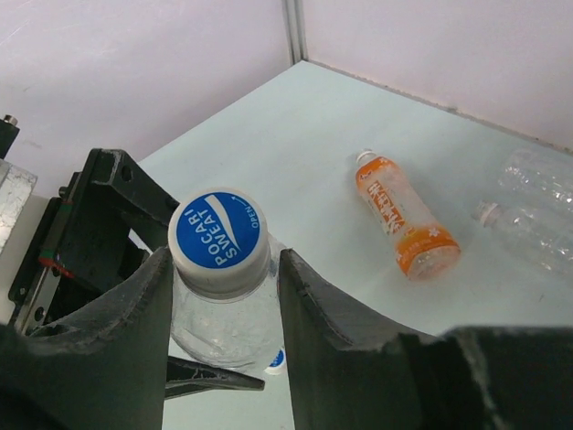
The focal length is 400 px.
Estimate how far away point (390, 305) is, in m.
0.46
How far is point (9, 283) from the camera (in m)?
0.16
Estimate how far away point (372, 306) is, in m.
0.47
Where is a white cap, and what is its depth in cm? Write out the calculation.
Pixel: (218, 231)
Edge pixels: (206, 189), (233, 299)
Size in the image = sqrt((233 - 206)^2 + (299 - 189)^2) = 113 px
Physical size ≈ 3.3 cm
Depth = focal length * physical size / size in the image = 400 * 3.3 / 113 = 11.7 cm
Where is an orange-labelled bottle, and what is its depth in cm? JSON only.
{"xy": [426, 246], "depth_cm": 43.6}
